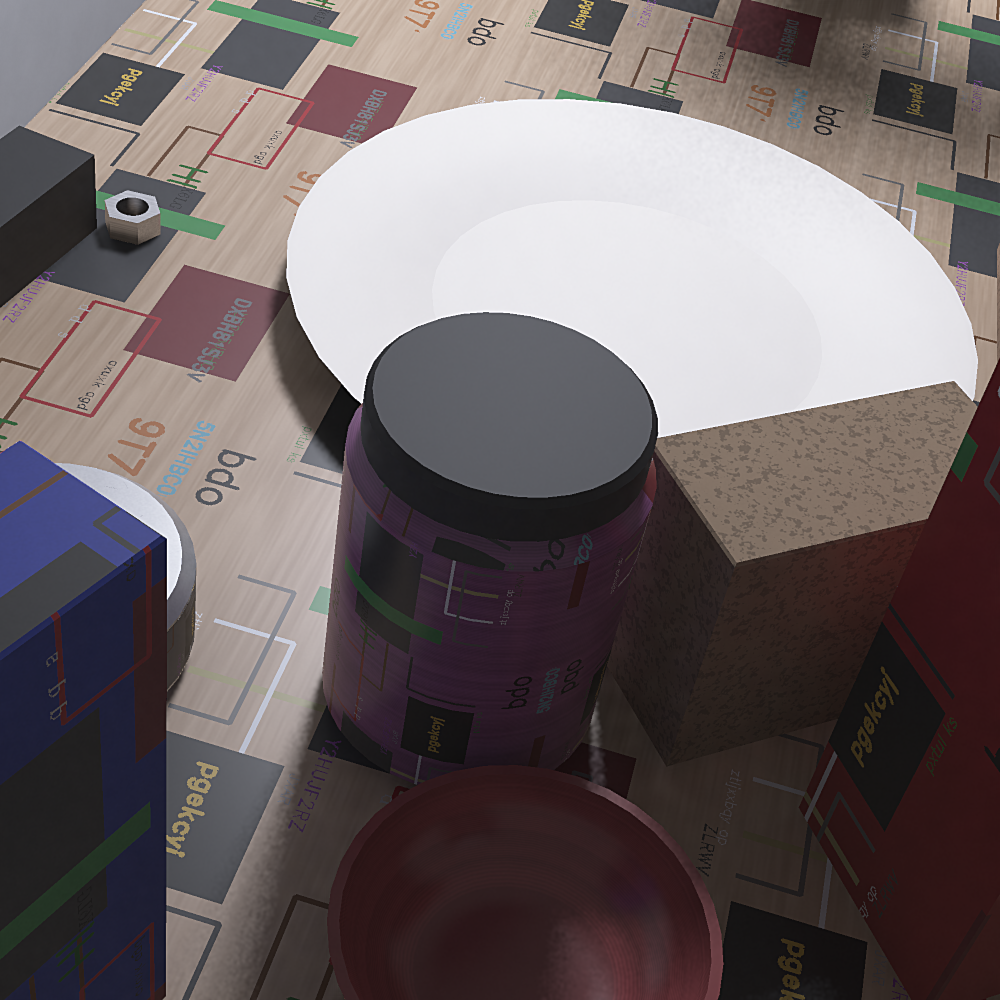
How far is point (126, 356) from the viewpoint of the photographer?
1.924 ft

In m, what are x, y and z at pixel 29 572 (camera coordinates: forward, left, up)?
(0.289, 0.082, -0.013)

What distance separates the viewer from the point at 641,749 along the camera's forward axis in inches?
19.34

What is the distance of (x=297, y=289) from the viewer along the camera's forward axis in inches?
23.54

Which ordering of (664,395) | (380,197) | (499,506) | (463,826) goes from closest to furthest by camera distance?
(499,506) → (463,826) → (664,395) → (380,197)

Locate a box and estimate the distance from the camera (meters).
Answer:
(776, 564), 0.435 meters

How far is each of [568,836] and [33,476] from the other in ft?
0.660

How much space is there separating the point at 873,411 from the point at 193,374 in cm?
24.1

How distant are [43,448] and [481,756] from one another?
19.5cm

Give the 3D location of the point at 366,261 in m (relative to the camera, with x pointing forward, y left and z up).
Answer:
(0.628, 0.051, 0.091)

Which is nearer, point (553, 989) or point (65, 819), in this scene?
point (65, 819)

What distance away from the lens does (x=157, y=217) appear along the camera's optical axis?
24.97 inches

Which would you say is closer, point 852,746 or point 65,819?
point 65,819

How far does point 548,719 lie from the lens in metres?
0.450

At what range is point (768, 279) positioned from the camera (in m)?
0.670

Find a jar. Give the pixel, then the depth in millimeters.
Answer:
(484, 543), 401 millimeters

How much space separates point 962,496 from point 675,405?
0.734ft

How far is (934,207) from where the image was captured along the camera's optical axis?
736mm

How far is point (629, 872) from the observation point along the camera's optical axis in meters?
0.442
